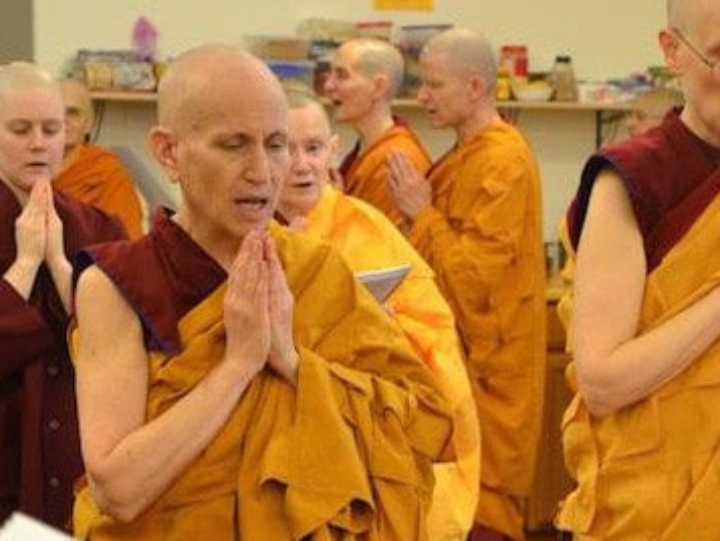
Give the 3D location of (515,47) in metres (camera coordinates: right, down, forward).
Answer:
(0.59, -0.84, 6.22)

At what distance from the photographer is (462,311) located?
14.9 ft

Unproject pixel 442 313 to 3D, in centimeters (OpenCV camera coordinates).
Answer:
(16, 8, 310)

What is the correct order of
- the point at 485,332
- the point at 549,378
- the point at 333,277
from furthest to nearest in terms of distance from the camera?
1. the point at 549,378
2. the point at 485,332
3. the point at 333,277

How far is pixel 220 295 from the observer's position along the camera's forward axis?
201cm

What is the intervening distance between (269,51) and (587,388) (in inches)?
151

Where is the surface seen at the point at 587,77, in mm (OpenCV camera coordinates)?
(879, -743, 6340)

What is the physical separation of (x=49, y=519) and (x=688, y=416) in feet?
4.21

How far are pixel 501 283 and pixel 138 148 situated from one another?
1880mm

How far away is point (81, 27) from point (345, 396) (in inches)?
156

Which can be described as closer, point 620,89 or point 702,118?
point 702,118

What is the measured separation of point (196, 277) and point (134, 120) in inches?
158

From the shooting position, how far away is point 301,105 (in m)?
3.14

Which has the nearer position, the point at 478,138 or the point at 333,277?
the point at 333,277

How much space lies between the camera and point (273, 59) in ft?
19.0

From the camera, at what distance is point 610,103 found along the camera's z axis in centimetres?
621

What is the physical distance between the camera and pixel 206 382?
77.3 inches

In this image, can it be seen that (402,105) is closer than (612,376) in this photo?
No

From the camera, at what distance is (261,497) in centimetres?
201

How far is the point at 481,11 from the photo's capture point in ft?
20.4

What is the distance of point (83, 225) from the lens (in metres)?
3.07

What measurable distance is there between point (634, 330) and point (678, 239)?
0.45 feet

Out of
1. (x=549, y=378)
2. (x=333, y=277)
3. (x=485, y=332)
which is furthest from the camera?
(x=549, y=378)
